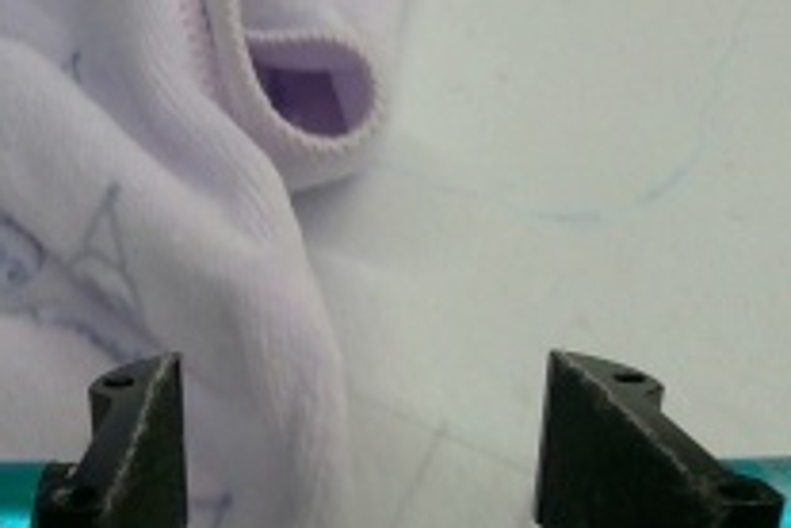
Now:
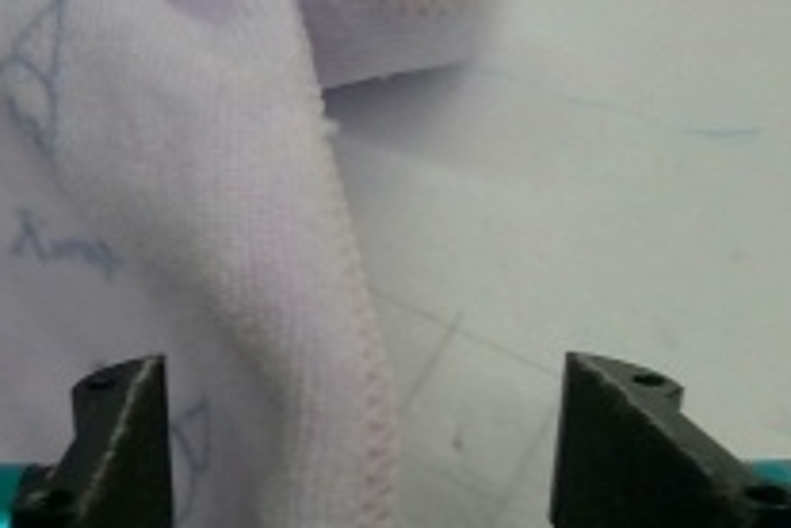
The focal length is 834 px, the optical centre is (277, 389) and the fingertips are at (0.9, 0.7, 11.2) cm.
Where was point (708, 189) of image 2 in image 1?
[558, 265]
